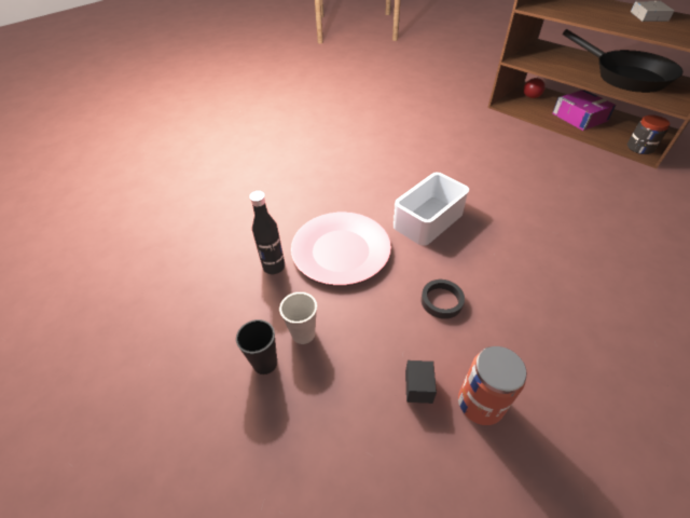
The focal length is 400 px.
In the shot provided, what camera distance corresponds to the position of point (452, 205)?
3.447 ft

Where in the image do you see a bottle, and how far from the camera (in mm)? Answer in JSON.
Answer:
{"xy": [266, 236], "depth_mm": 918}

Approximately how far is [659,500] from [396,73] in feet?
5.48

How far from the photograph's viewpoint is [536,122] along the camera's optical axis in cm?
145.6

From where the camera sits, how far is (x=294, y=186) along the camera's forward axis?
1.25 metres

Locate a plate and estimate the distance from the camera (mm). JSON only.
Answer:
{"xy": [341, 248], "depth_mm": 1065}

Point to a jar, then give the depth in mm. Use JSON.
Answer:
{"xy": [492, 384], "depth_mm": 650}

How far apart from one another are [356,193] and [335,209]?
95mm

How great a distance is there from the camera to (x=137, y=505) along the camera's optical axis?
2.240 ft

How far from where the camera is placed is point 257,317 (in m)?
0.93

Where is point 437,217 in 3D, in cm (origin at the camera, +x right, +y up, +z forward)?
(23.5, 10.6, 101.9)

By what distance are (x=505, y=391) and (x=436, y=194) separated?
67.7cm

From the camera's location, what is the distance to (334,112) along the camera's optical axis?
1.55 metres

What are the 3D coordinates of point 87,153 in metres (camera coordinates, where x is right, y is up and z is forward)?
(-0.905, 0.370, 1.406)

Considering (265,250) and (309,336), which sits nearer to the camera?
(309,336)

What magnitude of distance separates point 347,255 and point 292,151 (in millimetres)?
527

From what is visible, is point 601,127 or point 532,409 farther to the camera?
point 601,127

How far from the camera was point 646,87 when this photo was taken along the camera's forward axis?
1225 millimetres

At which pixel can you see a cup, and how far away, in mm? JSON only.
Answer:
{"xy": [257, 340], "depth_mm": 832}

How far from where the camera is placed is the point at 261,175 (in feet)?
4.26

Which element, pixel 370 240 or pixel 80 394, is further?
pixel 370 240
